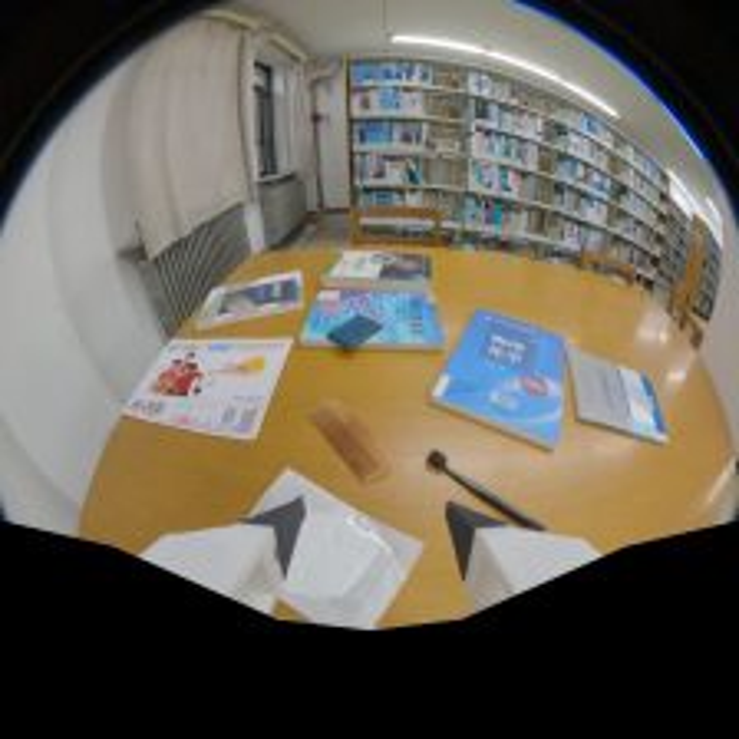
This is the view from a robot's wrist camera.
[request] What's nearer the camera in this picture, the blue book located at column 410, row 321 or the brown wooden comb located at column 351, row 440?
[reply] brown wooden comb
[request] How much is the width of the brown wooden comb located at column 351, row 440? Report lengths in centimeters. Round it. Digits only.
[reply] 5
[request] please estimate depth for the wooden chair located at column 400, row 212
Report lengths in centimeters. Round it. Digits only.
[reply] 110
